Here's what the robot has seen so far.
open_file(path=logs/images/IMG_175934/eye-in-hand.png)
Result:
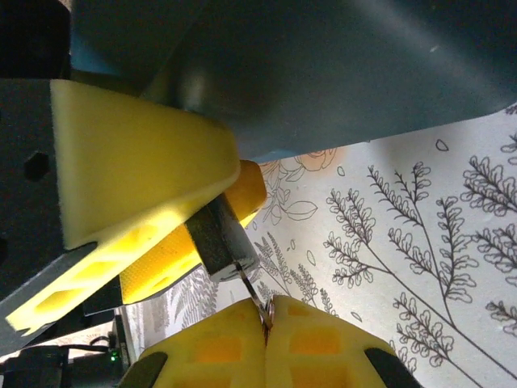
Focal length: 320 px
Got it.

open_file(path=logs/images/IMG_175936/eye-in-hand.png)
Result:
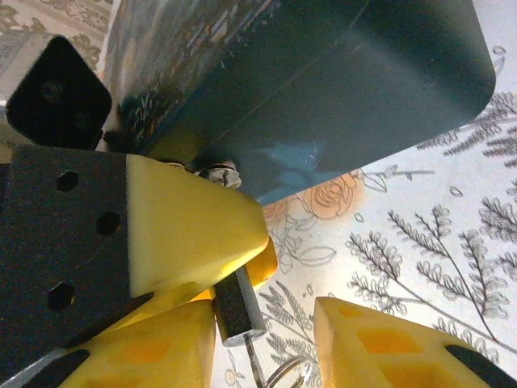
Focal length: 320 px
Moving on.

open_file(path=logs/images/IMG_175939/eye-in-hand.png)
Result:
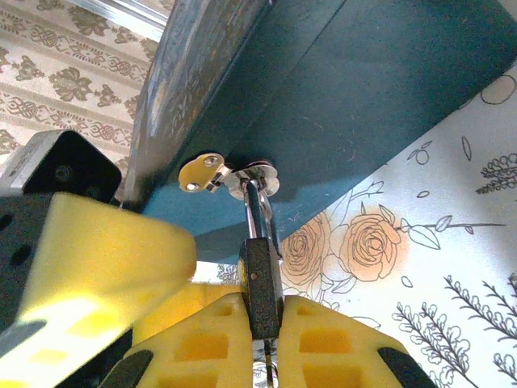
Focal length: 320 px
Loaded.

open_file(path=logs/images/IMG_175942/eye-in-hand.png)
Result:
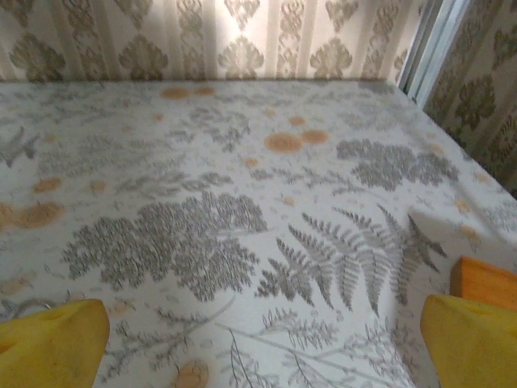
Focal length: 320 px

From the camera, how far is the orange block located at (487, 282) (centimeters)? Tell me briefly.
That's 21.1 cm.
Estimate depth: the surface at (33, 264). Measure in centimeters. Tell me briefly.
The surface at (33, 264) sits about 22.3 cm away.
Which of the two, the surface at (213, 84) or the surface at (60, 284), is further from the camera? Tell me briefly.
The surface at (213, 84) sits farther back.
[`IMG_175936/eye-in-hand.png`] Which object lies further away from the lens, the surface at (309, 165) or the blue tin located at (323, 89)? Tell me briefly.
The surface at (309, 165) is further.
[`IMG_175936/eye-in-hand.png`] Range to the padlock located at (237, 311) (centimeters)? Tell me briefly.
Depth: 8.5 cm.
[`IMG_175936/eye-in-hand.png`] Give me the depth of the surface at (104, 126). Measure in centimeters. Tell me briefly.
It's about 15.9 cm away.
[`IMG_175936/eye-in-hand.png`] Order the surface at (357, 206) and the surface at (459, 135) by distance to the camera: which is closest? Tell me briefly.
The surface at (459, 135) is nearer the lens.
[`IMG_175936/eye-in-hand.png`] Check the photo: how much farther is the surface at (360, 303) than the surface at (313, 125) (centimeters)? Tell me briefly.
The gap is 3.5 cm.
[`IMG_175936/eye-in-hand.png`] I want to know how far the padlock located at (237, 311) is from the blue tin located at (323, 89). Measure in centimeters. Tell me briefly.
I'd say 6.1 cm.
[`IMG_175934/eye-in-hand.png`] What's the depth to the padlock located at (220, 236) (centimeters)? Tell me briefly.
I'd say 7.7 cm.
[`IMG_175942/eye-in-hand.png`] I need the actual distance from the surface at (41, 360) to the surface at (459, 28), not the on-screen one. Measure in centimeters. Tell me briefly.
It's about 56.6 cm.
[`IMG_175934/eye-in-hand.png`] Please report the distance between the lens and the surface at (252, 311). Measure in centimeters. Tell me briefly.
Around 8.0 cm.
